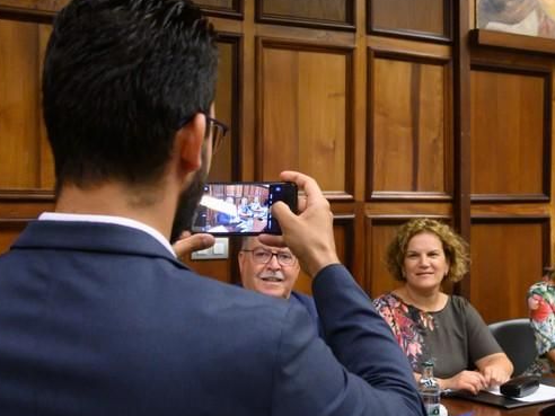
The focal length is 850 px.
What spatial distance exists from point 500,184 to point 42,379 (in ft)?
14.6

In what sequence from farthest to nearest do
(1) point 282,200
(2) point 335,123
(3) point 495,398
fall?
1. (2) point 335,123
2. (3) point 495,398
3. (1) point 282,200

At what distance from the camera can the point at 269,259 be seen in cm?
322

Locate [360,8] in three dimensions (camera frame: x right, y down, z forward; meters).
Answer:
(0.43, -1.04, 4.44)

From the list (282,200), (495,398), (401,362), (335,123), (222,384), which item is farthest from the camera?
(335,123)

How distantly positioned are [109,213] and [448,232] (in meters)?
2.97

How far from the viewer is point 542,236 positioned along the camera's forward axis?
5143 millimetres

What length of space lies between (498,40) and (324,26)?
1123mm

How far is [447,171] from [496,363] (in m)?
1.55

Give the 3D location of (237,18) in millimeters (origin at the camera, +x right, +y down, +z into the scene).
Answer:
(-194, -918, 4119)

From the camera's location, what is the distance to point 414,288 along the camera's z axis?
3.62 m

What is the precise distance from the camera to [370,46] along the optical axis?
4466 mm

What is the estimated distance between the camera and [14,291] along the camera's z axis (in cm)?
90

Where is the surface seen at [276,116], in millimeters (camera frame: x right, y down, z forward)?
(-3, -456, 4239)

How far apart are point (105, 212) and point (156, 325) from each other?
163 millimetres

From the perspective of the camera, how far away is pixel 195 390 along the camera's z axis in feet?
2.74

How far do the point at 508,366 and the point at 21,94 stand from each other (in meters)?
2.33

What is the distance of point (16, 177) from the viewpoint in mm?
3626

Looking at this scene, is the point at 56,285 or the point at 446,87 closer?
the point at 56,285

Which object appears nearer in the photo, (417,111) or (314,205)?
(314,205)

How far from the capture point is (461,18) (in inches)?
186

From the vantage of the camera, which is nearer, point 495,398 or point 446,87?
point 495,398

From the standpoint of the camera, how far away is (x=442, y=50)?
474cm
